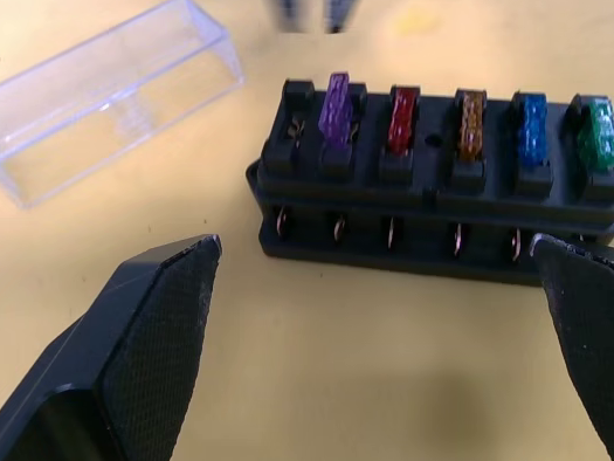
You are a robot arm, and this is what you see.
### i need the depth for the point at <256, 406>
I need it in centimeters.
11.3 centimeters

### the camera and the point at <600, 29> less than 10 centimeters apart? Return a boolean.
False

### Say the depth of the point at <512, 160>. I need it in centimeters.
11.9 centimeters

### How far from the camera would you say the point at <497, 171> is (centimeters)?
11.8 centimeters

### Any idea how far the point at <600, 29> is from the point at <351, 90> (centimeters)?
12.7 centimeters

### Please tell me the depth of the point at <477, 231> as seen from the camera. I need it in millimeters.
123 millimeters

